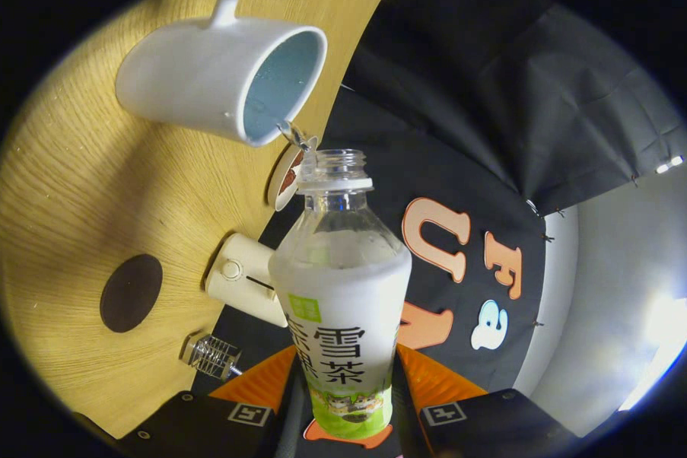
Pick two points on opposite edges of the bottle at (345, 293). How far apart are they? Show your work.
True size ≈ 4.9 cm
Edge pixels: (272, 284), (403, 301)
Apparent size = √((403 - 272)² + (301 - 284)²) = 132 px
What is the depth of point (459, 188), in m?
0.942
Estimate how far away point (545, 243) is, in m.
1.148
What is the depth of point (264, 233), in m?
0.652
